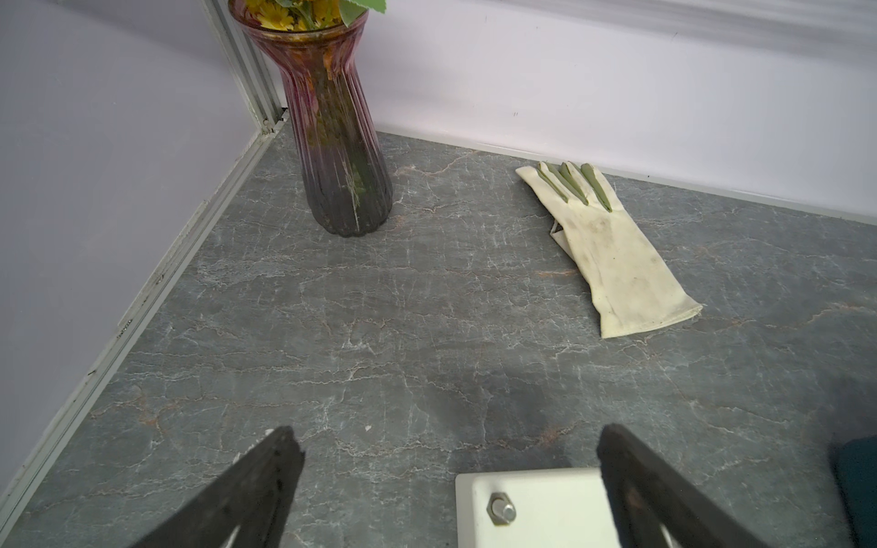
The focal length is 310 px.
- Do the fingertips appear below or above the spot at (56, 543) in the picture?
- In the picture, the fingertips are above the spot at (56, 543).
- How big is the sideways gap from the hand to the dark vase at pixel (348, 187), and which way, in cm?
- I'd say 10.2cm to the left.
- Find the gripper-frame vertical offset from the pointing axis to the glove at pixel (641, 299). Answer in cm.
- Go 10.5cm down.
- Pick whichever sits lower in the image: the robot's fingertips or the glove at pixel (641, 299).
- In the image, the robot's fingertips appear lower than the glove at pixel (641, 299).
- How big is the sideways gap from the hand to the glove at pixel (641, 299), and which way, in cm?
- I'd say 23.4cm to the right.
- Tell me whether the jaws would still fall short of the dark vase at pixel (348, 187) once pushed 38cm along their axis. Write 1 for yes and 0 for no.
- 0
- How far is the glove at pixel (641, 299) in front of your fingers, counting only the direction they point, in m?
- Approx. 0.246m.
